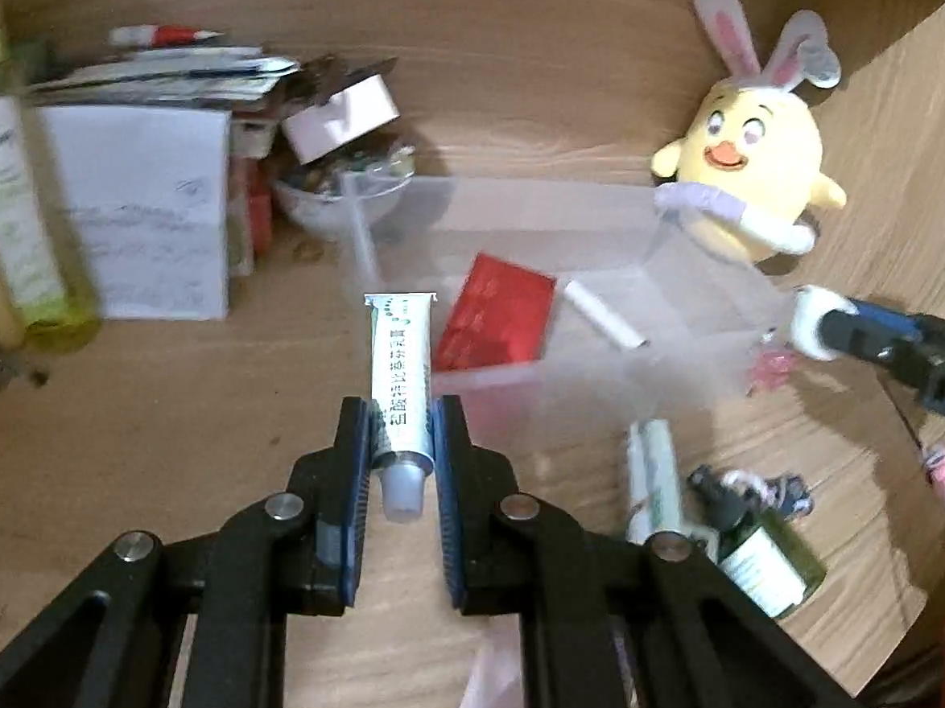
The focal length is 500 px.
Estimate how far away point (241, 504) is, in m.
0.20
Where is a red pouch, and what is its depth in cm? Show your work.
Pixel: (495, 324)
Endpoints: (453, 309), (542, 340)
Apparent size = √((542 - 453)² + (340 - 309)²) = 94 px
Physical size ≈ 5.5 cm
Depth = focal length × physical size / apparent size = 500 × 5.5 / 94 = 29.3 cm
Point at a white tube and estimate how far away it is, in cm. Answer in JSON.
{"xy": [402, 317], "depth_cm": 13.7}
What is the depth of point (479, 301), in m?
0.29
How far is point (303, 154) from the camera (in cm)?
31.8
